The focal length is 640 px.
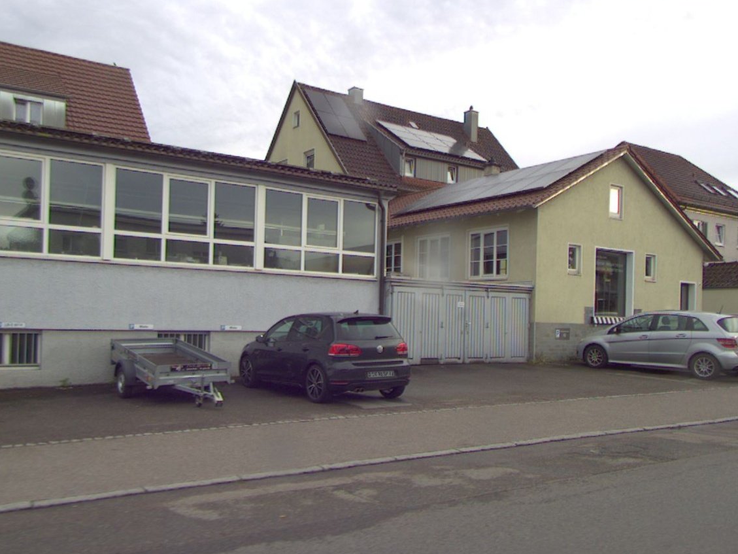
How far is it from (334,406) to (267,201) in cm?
859

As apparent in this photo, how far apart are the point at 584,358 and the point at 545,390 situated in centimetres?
655

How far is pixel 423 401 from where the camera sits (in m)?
10.6

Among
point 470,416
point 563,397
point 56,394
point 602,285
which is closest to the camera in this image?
point 470,416

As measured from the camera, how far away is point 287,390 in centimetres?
1177

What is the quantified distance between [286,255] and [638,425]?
9315 millimetres

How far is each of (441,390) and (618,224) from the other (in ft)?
41.0

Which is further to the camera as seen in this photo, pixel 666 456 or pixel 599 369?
pixel 599 369

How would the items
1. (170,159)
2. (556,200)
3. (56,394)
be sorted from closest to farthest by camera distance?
1. (56,394)
2. (170,159)
3. (556,200)

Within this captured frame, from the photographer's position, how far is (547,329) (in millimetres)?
19722

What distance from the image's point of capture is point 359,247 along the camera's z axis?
16862mm

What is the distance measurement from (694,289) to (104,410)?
22087 mm

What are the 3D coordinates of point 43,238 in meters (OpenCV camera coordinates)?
(-6.19, -0.72, 11.69)

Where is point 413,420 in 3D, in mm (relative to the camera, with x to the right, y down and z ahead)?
(601, 1930, 9047)

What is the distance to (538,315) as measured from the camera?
19457mm

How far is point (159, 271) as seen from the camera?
1298 cm

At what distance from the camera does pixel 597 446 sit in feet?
26.6

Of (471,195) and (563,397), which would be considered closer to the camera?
(563,397)

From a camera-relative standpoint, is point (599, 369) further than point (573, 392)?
Yes

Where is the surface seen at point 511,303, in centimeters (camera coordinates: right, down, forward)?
(403, 74, 1900)

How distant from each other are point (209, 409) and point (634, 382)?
950cm

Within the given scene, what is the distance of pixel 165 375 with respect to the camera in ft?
33.2

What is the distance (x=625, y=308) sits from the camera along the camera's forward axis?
22224mm
